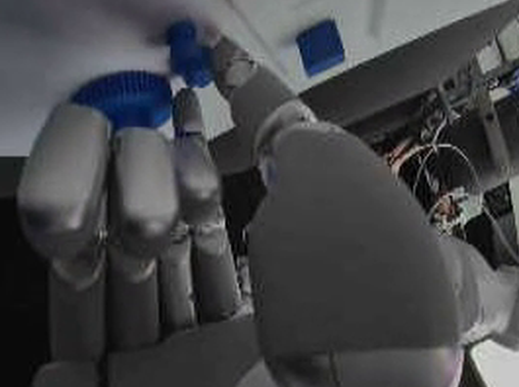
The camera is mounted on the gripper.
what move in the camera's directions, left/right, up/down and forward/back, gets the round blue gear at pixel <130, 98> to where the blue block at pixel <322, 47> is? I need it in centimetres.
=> 9.1 cm right; 2.1 cm up; 0.4 cm forward
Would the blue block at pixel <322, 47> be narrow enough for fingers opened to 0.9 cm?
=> nope
